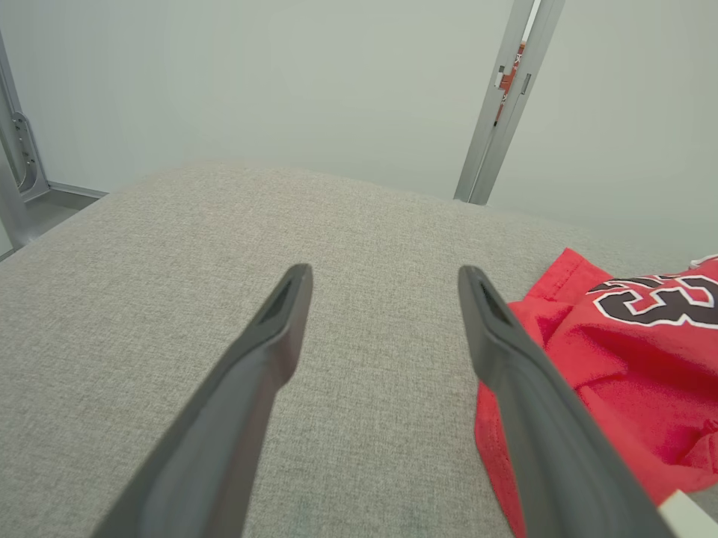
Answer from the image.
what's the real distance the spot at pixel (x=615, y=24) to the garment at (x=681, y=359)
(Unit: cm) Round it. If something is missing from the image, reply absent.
62 centimetres
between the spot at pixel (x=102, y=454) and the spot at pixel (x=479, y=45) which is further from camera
the spot at pixel (x=479, y=45)
